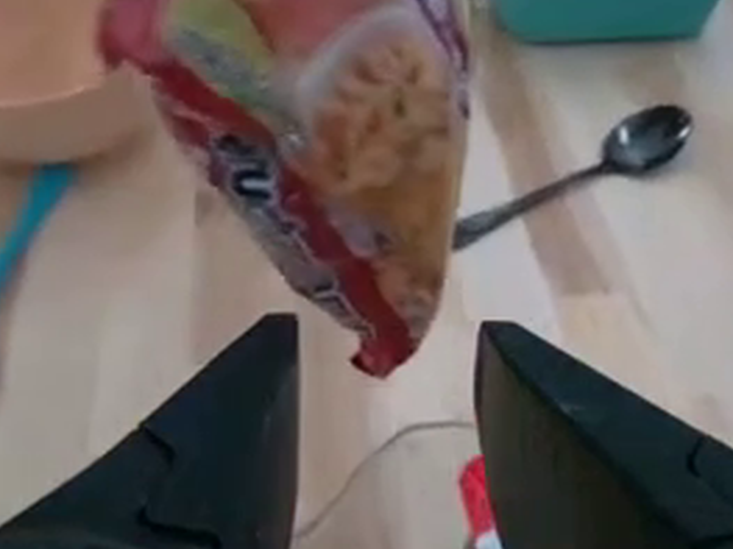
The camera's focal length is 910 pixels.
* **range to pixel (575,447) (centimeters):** 7.7
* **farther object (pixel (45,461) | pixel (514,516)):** pixel (45,461)
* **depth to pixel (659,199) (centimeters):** 50.0
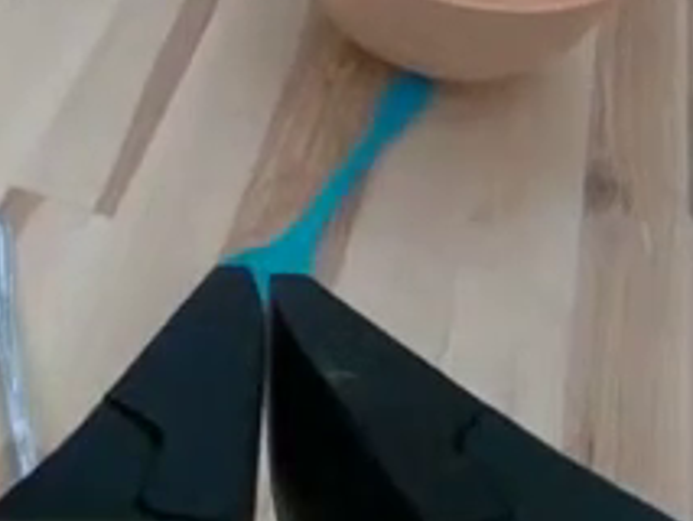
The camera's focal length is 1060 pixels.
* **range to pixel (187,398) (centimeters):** 7.5
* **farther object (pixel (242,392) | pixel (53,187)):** pixel (53,187)
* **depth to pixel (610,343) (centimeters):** 42.0
